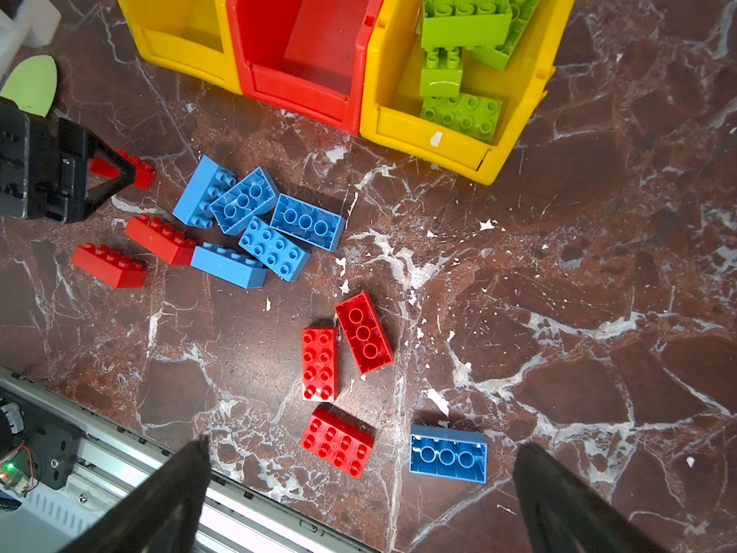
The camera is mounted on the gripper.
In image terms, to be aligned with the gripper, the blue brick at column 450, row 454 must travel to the left.
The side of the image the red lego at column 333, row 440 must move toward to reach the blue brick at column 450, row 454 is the right.
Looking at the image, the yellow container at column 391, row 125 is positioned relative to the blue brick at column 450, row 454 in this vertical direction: up.
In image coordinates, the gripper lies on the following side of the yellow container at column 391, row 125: left.
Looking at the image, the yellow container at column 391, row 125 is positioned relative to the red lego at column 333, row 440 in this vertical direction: up.
